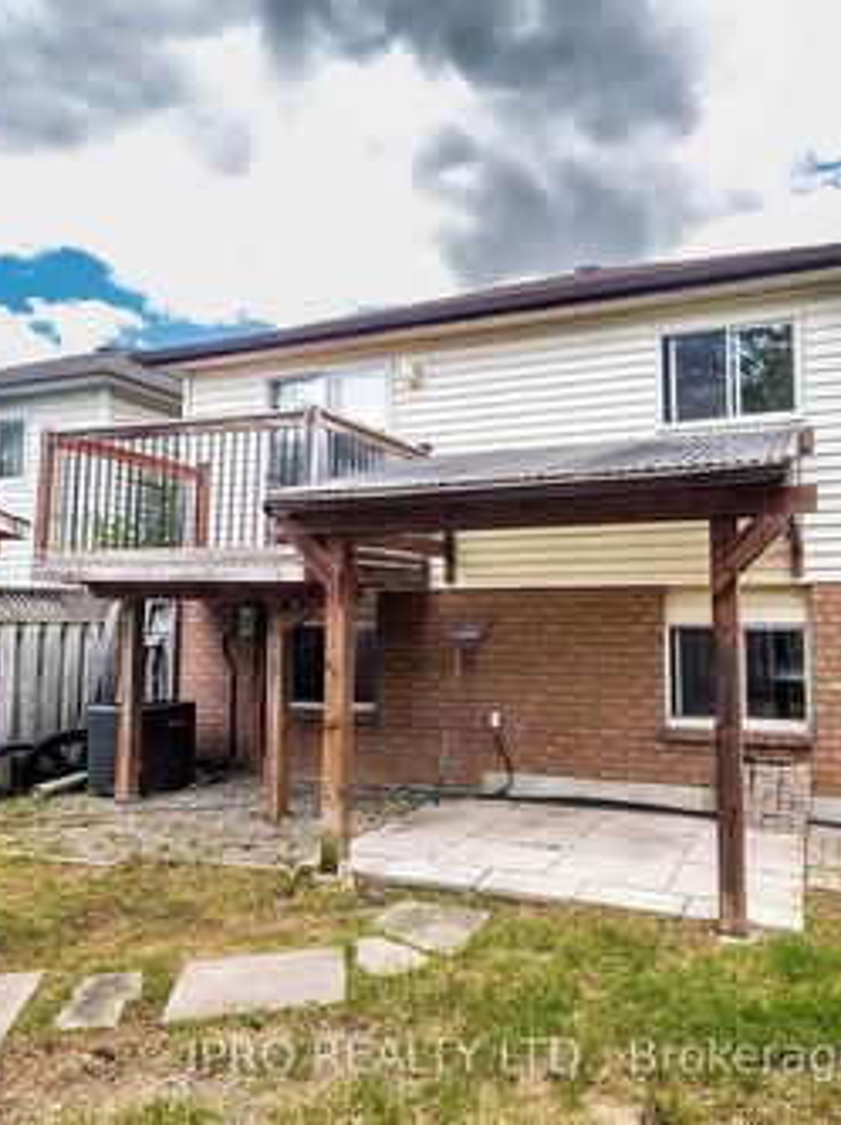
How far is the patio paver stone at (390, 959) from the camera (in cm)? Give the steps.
Endpoints: (354, 955), (427, 960)
True span: about 41.0 cm
Span in the image = sqrt((427 - 354)^2 + (960 - 955)^2) = 73 px
Focal length: about 740 px
Depth = focal length * true span / span in the image = 740 * 41.0 / 73 = 415.6 cm
